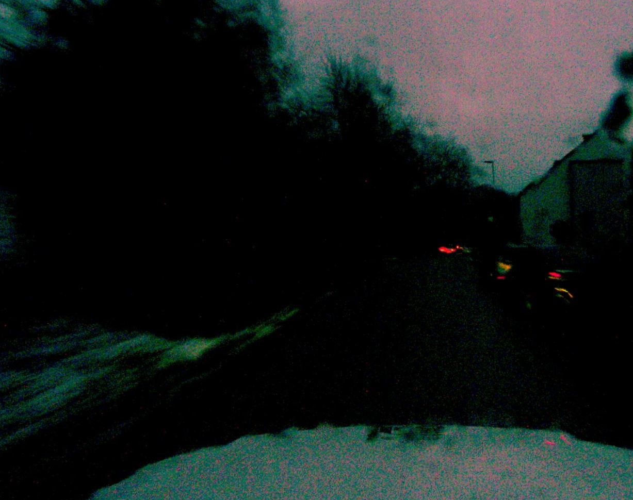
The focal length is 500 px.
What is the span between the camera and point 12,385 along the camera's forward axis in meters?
5.24

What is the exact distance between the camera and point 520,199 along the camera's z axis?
128ft

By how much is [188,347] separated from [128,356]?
100cm

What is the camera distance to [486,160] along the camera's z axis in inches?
1427

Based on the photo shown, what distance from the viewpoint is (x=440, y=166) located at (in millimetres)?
25616

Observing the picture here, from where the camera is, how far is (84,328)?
735cm

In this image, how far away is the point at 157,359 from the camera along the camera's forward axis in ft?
20.1

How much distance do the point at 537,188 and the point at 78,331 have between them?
38.0 meters

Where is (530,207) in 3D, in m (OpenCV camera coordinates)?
(17.37, -3.41, 38.49)

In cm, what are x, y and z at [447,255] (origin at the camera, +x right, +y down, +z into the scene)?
(1746, 77, 6487)

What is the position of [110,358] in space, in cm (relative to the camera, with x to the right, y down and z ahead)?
(-227, 120, 616)

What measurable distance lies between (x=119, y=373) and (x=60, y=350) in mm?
1036

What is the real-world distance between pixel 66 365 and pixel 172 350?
121 centimetres

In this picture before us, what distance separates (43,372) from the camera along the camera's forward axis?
5.64 m

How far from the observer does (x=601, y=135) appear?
1438 inches

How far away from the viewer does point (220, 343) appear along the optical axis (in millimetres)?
7337

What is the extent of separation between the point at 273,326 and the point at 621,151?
123ft
